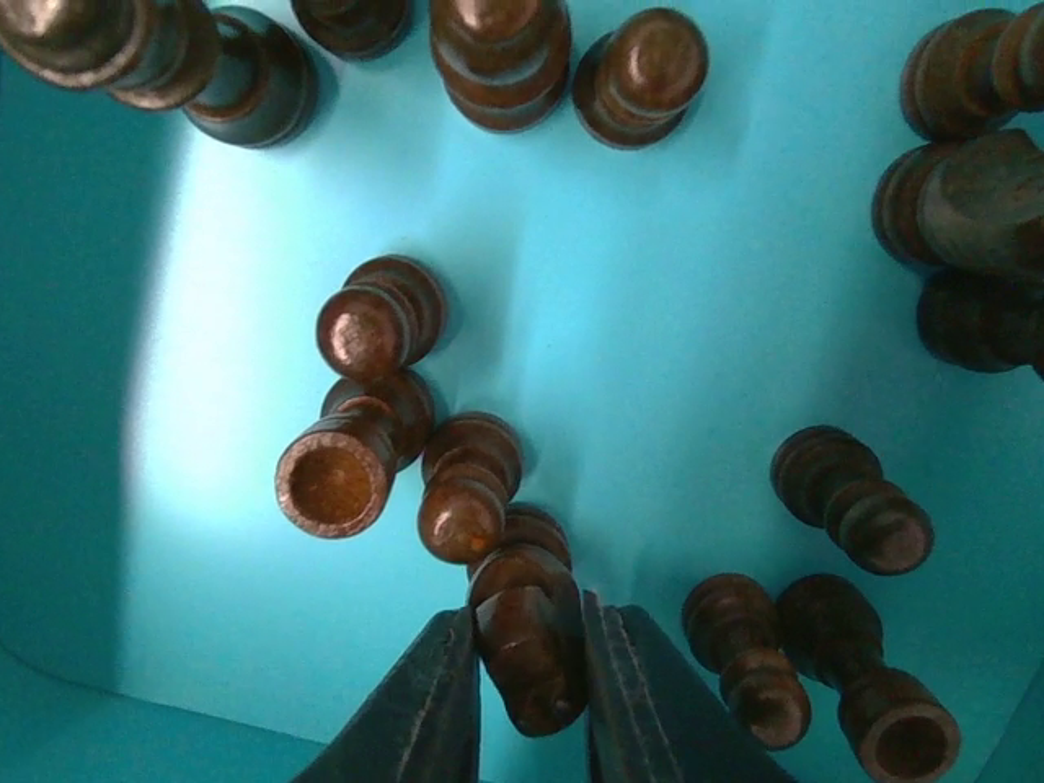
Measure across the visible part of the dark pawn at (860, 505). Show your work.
Real span ≈ 2.7 cm
Edge pixels: (783, 444), (927, 557)
Span in the image = √((927 − 783)² + (557 − 444)²) = 183 px
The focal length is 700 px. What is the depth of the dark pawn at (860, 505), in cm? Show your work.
Depth = focal length × real span ÷ span in the image = 700 × 2.7 ÷ 183 = 10.3 cm
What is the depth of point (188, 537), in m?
0.12
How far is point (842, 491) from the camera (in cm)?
9.6
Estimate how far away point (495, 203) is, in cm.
10.1
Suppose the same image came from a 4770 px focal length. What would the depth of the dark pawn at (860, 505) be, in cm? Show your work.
Depth = focal length × real span ÷ span in the image = 4770 × 2.7 ÷ 183 = 70.4 cm
